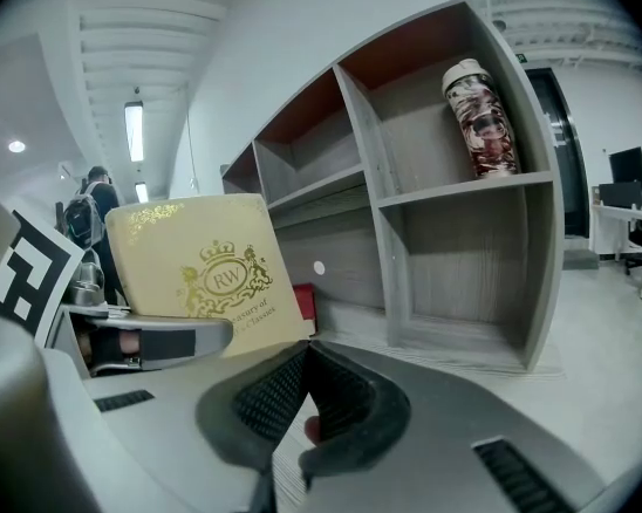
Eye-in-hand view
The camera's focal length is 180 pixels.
<question>Would the spot at pixel [229, 285] be farther from the viewpoint than the spot at pixel [364, 91]?</question>
<answer>no</answer>
<question>Seen from the camera, which is farther off, the spot at pixel [203, 248] or the spot at pixel [253, 213]? Answer in a sentence.</question>
<answer>Of the spot at pixel [203, 248] and the spot at pixel [253, 213], the more distant from the viewpoint is the spot at pixel [253, 213].</answer>
<question>I want to know how far the spot at pixel [204, 240] is from the camera. Use mm. Answer in a sentence.</question>
<answer>The camera sees the spot at pixel [204, 240] at a depth of 135 mm.</answer>
<question>Report the depth value at the spot at pixel [200, 274]. Use mm. Answer in a sentence.</question>
<answer>The spot at pixel [200, 274] sits 130 mm from the camera.</answer>
<question>Estimate how far from the lens the spot at pixel [411, 125] is. Use mm. Answer in a sentence.</question>
<answer>The distance from the camera to the spot at pixel [411, 125] is 284 mm.</answer>
